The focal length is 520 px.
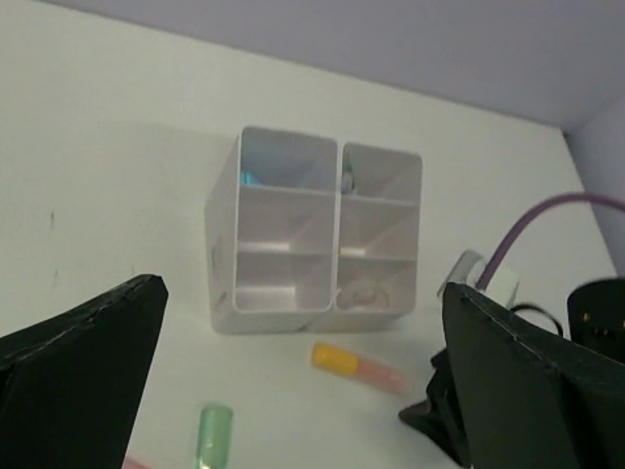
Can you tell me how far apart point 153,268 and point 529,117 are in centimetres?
69.6

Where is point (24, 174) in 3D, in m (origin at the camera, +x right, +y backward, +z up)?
(-0.265, -0.475, 0.055)

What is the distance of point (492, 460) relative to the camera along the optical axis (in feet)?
0.344

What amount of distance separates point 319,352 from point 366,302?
2.97 inches

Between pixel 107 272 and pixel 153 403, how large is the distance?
125 mm

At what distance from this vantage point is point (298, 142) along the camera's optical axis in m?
0.468

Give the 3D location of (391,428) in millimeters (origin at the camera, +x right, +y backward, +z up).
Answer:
(80, -523, -197)

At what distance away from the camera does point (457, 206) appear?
28.00 inches

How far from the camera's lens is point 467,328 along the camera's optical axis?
0.123 m

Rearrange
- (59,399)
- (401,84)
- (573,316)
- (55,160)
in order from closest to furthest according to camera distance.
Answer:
(59,399), (573,316), (55,160), (401,84)

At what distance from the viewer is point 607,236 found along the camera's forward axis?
868 millimetres

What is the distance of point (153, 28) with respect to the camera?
0.616m

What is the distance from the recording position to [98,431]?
0.109m

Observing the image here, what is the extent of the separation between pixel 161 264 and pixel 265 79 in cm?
29.0

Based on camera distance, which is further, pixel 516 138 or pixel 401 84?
pixel 516 138

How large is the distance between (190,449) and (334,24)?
0.508m

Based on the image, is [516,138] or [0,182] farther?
[516,138]

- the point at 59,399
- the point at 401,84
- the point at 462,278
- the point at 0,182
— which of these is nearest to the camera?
the point at 59,399

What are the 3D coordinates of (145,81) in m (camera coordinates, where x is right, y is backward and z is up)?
(-0.186, -0.578, 0.171)

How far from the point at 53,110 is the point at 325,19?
0.332 meters

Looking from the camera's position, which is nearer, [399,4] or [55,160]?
[55,160]

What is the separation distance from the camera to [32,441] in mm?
85

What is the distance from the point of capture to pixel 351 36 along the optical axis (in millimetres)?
666
